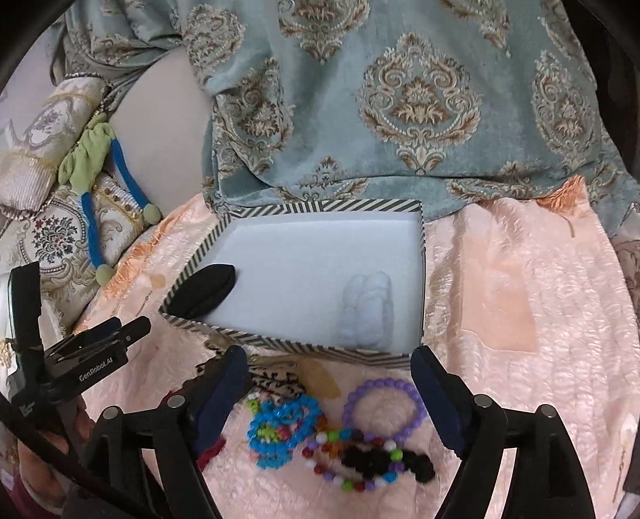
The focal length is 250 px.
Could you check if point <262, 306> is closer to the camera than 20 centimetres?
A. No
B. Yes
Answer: A. No
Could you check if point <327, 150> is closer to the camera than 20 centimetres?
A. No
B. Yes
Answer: A. No
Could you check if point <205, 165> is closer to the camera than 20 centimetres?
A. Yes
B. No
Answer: B. No
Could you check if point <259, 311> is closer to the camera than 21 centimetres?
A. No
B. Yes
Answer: A. No
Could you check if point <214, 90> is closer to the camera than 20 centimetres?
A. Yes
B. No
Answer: B. No
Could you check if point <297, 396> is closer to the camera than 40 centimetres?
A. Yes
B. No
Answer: A. Yes
